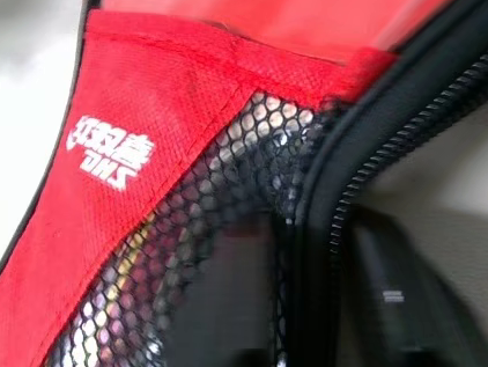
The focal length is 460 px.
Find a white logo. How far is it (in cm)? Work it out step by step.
Position in the image: (117, 153)
Edges: (93, 175), (120, 127)
Size in pixels = sqrt((120 - 93)**2 + (175 - 127)**2) = 55 px
True size ~ 1.5 cm
Depth = focal length * true size / size in pixels = 460 * 1.5 / 55 = 12.5 cm
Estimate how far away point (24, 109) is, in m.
0.214
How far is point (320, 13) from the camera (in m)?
0.102
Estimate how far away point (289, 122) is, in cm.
9.1
